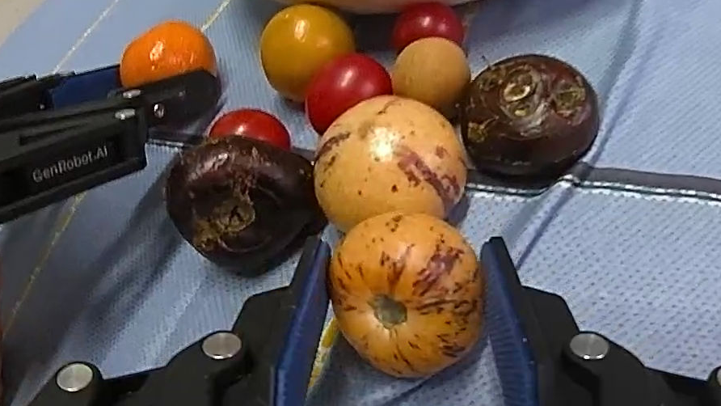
Question: Is there more horizontal room between the dark brown fruit at pixel x=529, y=117 and the right edge of the photo than between it and the left edge?
Answer: No.

Question: If someone blew on the dark brown fruit at pixel x=529, y=117 from the side facing the middle of the photo, which way would it drift in the image, left or right?
Answer: Right.

